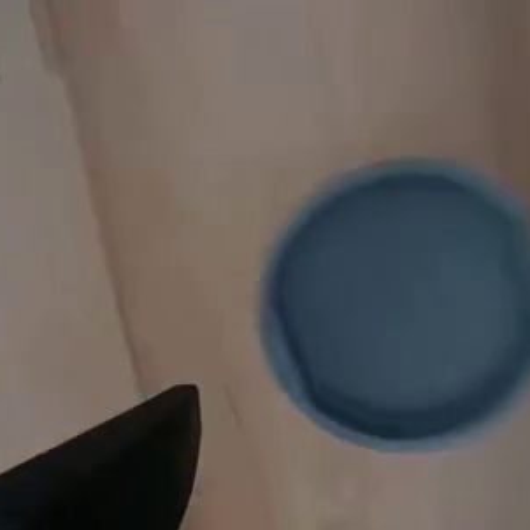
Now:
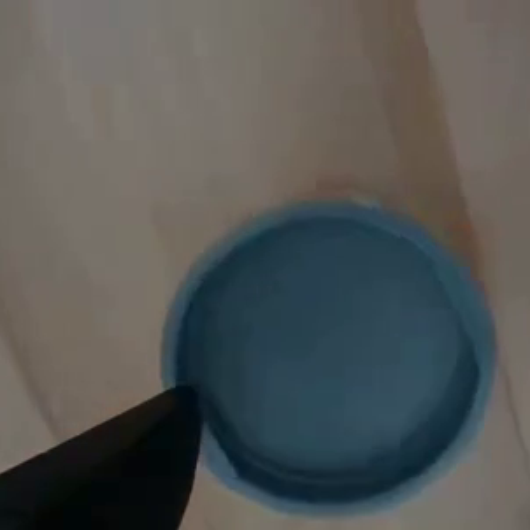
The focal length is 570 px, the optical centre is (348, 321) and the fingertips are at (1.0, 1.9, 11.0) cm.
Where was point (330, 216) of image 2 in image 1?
[426, 174]
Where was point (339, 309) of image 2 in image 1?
[416, 268]
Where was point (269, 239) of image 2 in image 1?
[366, 192]
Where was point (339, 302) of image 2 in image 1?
[417, 261]
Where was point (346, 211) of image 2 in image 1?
[442, 168]
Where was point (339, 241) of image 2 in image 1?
[428, 203]
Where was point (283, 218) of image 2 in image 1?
[381, 172]
